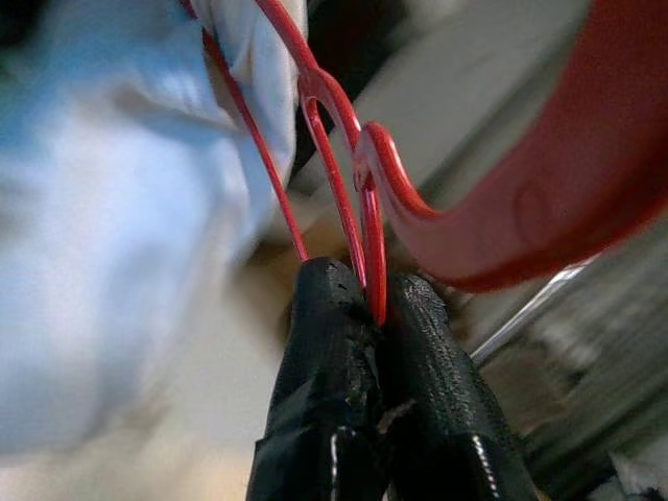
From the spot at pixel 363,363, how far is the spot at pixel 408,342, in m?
about 0.009 meters
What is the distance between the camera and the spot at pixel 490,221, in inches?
about 2.4 inches
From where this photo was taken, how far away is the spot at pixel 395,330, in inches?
about 2.7 inches
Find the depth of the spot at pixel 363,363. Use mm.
about 61 millimeters
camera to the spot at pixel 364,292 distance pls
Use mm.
about 77 millimeters
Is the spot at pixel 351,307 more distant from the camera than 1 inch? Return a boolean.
true
